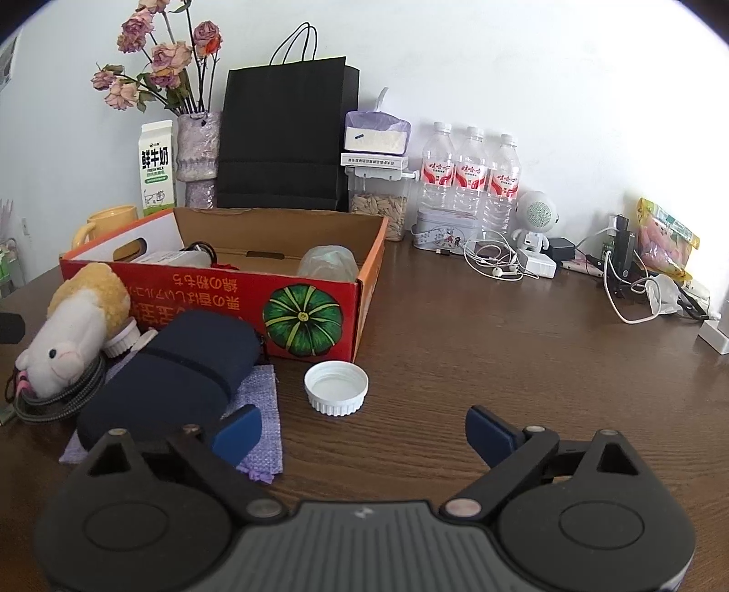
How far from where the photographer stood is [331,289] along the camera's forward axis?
223mm

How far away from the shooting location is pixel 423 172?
56.7 centimetres

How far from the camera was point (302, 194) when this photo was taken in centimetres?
56.9

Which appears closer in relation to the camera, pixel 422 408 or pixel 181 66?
pixel 422 408

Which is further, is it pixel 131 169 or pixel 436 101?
pixel 131 169

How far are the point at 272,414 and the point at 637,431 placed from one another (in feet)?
0.929

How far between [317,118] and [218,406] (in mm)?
519

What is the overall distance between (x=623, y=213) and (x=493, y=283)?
1.419ft

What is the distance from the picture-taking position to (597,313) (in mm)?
404

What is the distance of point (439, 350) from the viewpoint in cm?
29.0

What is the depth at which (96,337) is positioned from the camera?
18.5cm

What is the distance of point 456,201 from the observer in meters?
0.581

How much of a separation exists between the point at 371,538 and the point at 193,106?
776 mm

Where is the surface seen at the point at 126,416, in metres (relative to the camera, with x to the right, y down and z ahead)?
(-0.119, 0.044, 0.134)

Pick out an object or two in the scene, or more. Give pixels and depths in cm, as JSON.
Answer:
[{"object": "desk", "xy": [456, 328], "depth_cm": 32.8}, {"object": "red box", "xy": [319, 310], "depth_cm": 23.2}, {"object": "white cap", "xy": [336, 387], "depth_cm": 21.8}, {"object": "wall", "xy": [570, 82], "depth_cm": 44.5}]

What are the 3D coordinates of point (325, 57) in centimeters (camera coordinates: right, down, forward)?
(-8.2, -55.4, 52.2)

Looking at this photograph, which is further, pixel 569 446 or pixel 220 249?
pixel 220 249

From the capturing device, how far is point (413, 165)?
1.987ft
